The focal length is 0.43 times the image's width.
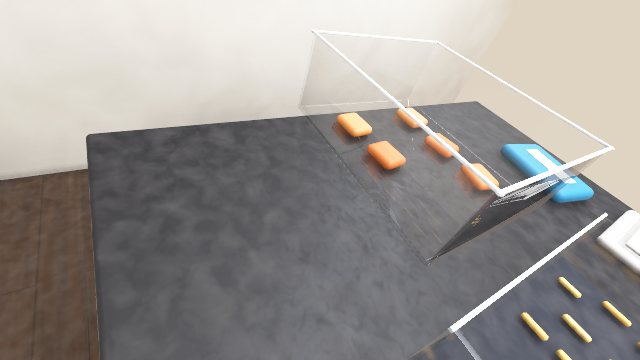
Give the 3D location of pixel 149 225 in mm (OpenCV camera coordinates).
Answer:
(-289, 77, 485)

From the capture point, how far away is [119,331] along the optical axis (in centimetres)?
37.1

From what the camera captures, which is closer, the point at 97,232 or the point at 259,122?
the point at 97,232

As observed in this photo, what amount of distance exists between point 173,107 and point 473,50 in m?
2.23

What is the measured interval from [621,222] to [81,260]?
1828 mm

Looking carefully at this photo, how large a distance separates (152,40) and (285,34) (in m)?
0.59

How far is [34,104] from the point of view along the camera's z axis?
1127 millimetres

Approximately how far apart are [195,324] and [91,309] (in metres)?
0.91

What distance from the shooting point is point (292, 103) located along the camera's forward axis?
1756 millimetres

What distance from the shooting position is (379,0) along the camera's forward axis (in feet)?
5.09

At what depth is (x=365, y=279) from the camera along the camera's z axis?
51.6 centimetres

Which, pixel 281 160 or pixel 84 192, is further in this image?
pixel 84 192

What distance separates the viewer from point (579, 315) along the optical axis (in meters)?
0.57

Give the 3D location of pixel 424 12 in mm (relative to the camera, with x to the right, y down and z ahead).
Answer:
(644, -1032, 1764)

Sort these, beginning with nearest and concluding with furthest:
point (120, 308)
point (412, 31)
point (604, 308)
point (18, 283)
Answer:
point (120, 308), point (604, 308), point (18, 283), point (412, 31)

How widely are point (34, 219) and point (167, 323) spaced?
1243 millimetres

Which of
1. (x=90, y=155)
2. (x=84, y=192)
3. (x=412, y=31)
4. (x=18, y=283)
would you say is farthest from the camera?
(x=412, y=31)

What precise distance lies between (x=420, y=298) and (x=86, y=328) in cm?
110.4

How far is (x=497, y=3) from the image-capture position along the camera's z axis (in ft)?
6.66

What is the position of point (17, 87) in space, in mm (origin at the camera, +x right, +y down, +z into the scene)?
(-1126, -344, 1065)

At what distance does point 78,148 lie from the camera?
1.32 m

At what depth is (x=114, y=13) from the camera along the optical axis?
1053 millimetres

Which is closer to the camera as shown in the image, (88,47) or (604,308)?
(604,308)
